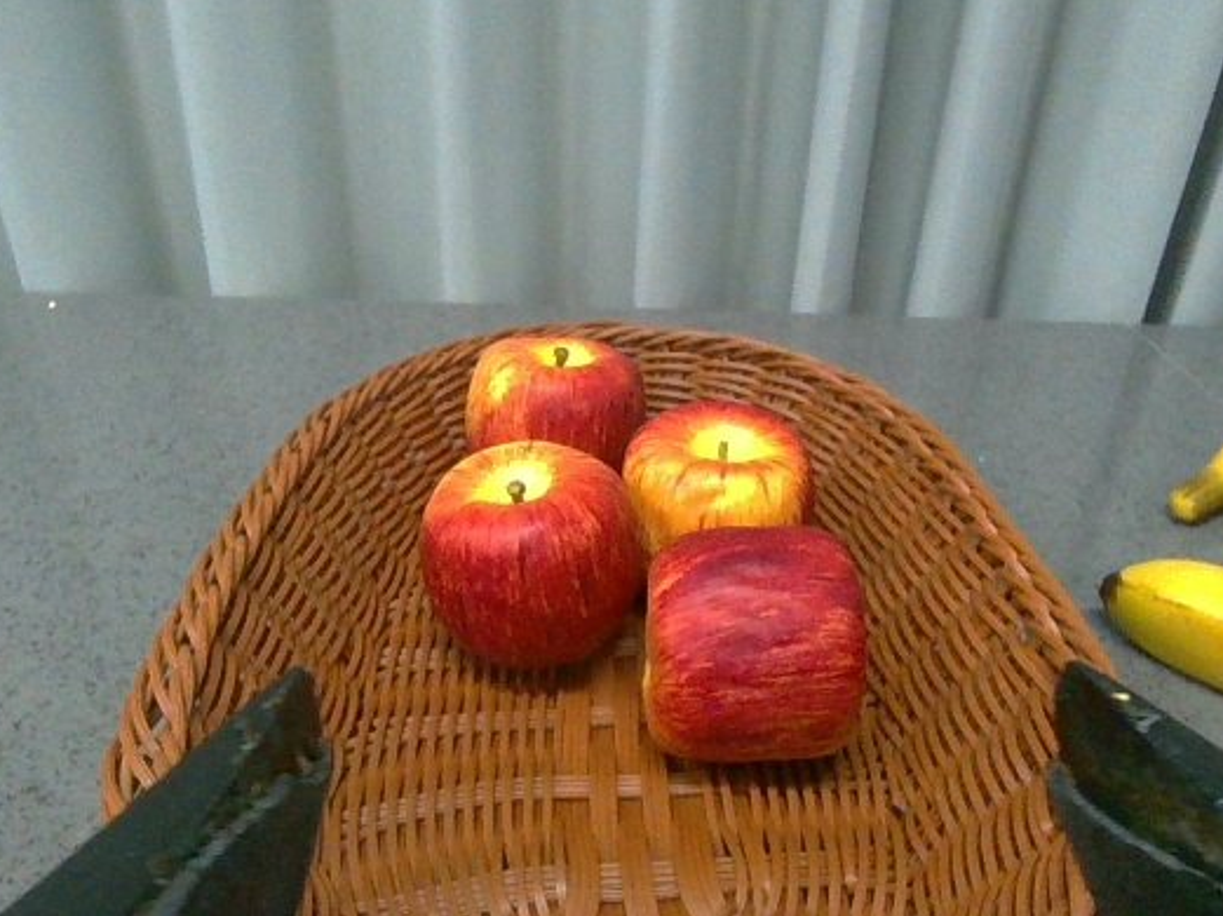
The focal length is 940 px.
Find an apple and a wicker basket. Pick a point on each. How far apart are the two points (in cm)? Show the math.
Apple: pixel (754, 677), depth ~ 24.5 cm
Wicker basket: pixel (524, 867), depth ~ 24.7 cm
Difference in the image plane ~ 7.9 cm
Depth difference = 24.7 - 24.5 = 0.2 cm
Total distance = sqrt(difference in the image plane**2 + depth difference**2) = sqrt(7.9**2 + 0.2**2) = 7.9 cm
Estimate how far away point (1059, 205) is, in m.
0.63
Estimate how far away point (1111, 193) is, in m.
0.61
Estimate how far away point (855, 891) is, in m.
0.24
